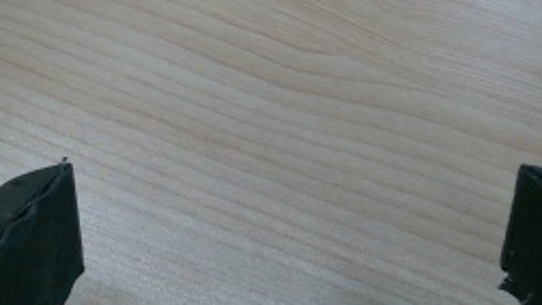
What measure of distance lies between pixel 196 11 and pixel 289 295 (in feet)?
0.355

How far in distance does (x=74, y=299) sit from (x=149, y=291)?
1.9 centimetres

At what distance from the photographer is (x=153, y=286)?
12.5 centimetres

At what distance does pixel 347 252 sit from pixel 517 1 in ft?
0.471

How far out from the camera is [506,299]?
0.456 ft

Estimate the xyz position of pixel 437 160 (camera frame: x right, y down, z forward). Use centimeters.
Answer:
(5.6, 0.3, 15.9)

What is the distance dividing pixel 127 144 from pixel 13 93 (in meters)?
0.042

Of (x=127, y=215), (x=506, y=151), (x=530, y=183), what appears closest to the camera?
(x=530, y=183)

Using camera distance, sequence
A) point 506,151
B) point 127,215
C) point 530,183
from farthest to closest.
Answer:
point 506,151 > point 127,215 > point 530,183

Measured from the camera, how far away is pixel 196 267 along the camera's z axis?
129mm

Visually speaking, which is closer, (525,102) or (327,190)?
(327,190)

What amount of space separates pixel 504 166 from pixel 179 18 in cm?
12.6

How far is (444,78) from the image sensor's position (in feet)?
0.583

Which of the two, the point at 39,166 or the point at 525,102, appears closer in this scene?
the point at 39,166

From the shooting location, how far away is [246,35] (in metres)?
0.173

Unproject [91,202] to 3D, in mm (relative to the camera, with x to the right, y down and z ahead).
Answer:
(-52, 15, 133)

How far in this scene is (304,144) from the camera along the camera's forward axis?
154 mm

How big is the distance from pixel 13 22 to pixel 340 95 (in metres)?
0.118

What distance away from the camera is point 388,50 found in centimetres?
18.0

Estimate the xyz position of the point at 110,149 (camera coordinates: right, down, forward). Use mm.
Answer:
(-50, -1, 142)

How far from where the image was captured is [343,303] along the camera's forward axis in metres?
0.130

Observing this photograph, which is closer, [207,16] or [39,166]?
[39,166]

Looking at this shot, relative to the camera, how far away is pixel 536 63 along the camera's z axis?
7.43 inches
